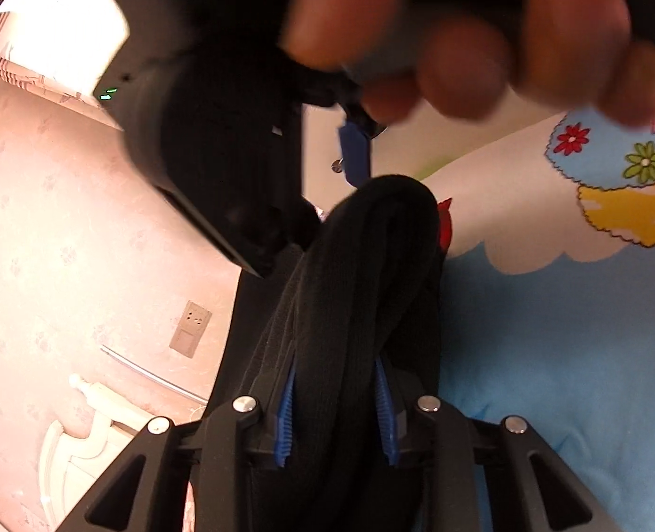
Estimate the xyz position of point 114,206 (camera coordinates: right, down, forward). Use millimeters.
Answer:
(-781, -225, 839)

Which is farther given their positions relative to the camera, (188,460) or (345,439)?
(345,439)

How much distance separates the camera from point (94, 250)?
805 millimetres

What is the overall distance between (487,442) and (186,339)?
3.301 feet

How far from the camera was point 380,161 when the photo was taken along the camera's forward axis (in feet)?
0.940

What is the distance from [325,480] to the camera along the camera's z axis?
0.274 feet

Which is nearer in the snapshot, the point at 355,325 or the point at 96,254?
the point at 355,325

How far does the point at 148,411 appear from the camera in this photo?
81.2 cm

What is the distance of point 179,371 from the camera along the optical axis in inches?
34.40

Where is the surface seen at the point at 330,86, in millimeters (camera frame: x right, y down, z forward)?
(0, -53, 74)

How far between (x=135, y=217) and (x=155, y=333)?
41.4 cm

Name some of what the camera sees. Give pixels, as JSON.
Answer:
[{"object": "black pants", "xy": [379, 259]}]

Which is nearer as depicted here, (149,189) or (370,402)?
(370,402)

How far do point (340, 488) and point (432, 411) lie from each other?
4.9 cm

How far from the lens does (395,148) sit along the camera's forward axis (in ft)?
0.840

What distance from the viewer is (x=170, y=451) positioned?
0.057 m

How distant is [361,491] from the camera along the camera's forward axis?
0.087m

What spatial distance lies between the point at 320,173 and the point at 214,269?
2.297 feet
